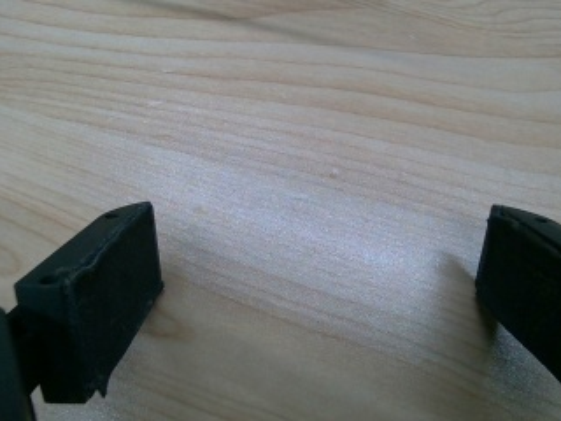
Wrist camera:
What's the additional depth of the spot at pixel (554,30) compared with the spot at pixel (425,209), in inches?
1.3

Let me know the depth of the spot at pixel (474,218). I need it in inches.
4.2

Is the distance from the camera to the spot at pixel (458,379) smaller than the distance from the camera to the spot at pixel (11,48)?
Yes.

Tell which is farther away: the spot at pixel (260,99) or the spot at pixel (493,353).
spot at pixel (260,99)

